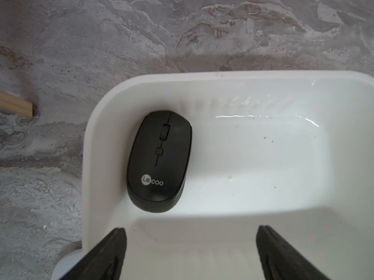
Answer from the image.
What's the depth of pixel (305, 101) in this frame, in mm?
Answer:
Approximately 141 millimeters.
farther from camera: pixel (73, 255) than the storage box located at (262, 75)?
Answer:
Yes.
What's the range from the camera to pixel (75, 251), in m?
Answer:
Approximately 0.167 meters.
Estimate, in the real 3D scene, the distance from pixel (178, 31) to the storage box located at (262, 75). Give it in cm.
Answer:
Approximately 12.2 centimeters.
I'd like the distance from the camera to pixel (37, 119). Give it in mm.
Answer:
Approximately 184 millimeters.
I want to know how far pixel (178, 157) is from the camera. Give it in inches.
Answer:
Approximately 5.8 inches.
